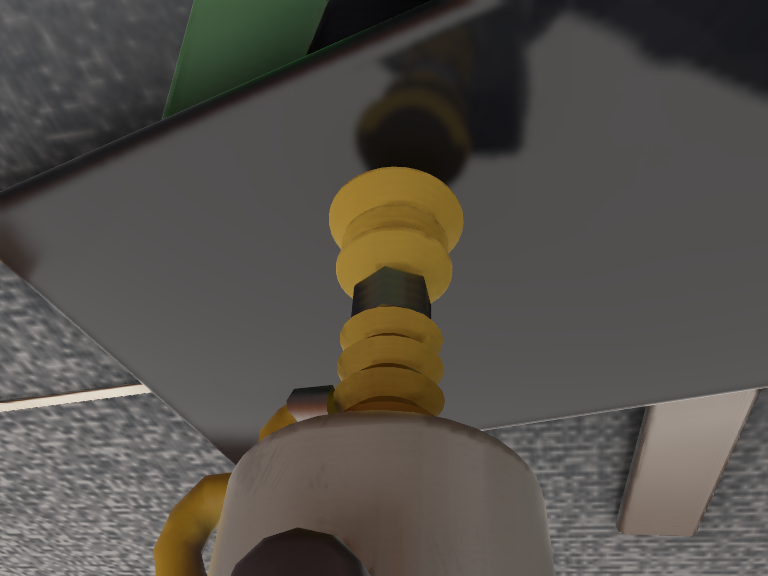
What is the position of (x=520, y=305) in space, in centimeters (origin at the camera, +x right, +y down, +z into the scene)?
(3.1, 0.4, 15.4)

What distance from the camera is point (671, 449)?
0.660 feet

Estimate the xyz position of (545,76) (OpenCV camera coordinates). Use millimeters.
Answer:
(27, -36, 113)

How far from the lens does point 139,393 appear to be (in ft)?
0.72

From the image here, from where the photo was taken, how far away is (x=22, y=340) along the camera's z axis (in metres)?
0.21

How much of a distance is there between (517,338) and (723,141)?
0.07 metres

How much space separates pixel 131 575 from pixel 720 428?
0.916ft

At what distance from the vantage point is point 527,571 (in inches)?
2.61

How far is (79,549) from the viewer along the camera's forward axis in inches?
12.36

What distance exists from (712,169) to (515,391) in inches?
3.08

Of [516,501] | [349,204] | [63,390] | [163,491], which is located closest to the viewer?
[516,501]

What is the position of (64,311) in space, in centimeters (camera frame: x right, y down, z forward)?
(-8.6, 0.6, 17.9)

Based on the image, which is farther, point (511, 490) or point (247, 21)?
point (247, 21)

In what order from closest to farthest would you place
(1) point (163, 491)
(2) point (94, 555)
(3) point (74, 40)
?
(3) point (74, 40), (1) point (163, 491), (2) point (94, 555)

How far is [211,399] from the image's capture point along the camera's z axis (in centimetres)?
20.0

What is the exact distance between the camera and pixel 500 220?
0.449 ft

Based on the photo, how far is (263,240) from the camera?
0.492 feet

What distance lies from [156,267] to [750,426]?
178mm

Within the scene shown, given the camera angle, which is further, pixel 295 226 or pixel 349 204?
pixel 295 226

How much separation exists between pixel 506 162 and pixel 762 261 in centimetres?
5.7

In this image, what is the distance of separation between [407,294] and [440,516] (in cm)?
4.5

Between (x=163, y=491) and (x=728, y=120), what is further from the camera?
(x=163, y=491)

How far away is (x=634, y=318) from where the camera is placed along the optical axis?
5.99 inches
